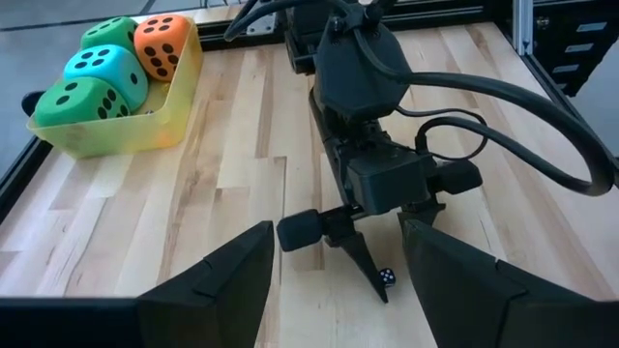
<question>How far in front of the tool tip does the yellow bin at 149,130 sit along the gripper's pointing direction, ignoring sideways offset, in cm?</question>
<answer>30.7 cm along the approach axis.</answer>
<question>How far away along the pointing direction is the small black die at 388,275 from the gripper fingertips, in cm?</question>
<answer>14.4 cm from the fingertips.</answer>
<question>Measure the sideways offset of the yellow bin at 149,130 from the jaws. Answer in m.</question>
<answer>From here, 0.224 m left.</answer>
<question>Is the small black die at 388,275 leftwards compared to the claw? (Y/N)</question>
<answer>N</answer>
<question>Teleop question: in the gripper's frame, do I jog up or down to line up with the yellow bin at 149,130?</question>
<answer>To aim directly at the yellow bin at 149,130, the end effector must shift, in its own frame, down.</answer>
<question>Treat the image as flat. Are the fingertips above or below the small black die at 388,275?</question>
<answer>In the image, the fingertips are above the small black die at 388,275.</answer>
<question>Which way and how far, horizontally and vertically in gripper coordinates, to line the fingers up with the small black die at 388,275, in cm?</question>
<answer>The gripper should go 6.0 cm right and 12.9 cm down.</answer>
